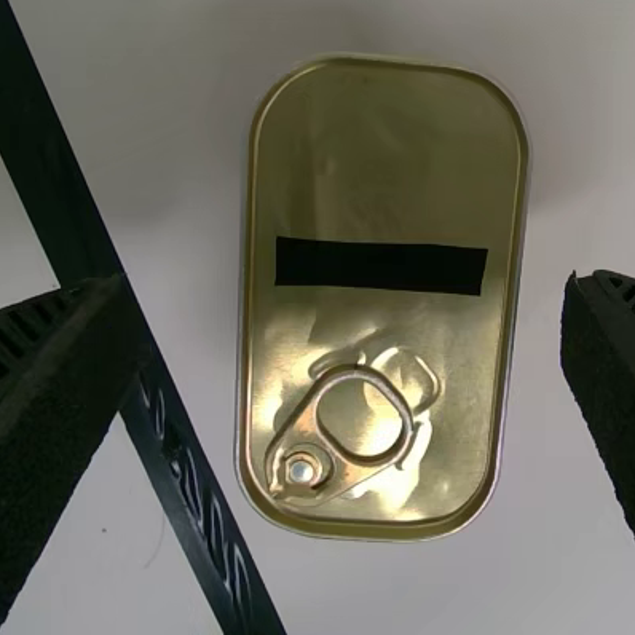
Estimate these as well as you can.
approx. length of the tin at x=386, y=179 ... 10.1cm
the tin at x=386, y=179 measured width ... 5.7cm
